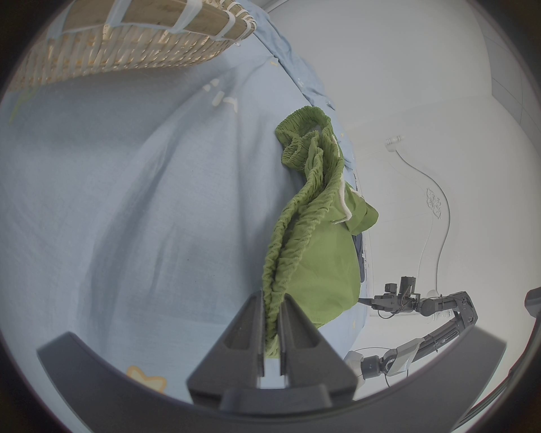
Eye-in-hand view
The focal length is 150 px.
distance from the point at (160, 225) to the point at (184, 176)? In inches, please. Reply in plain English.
The direct distance between the point at (160, 225) and the point at (184, 176) works out to 1.5 in.

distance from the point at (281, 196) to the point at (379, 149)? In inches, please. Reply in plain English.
The direct distance between the point at (281, 196) and the point at (379, 149) works out to 56.9 in.

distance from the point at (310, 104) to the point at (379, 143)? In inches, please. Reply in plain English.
The direct distance between the point at (310, 104) and the point at (379, 143) works out to 41.6 in.

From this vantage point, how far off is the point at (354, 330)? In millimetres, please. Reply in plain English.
The distance between the lens and the point at (354, 330) is 431 mm.

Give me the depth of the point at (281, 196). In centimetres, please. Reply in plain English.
Along the camera's viewing axis, the point at (281, 196) is 18.2 cm out.

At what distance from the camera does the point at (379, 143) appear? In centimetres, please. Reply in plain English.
Along the camera's viewing axis, the point at (379, 143) is 108.5 cm out.

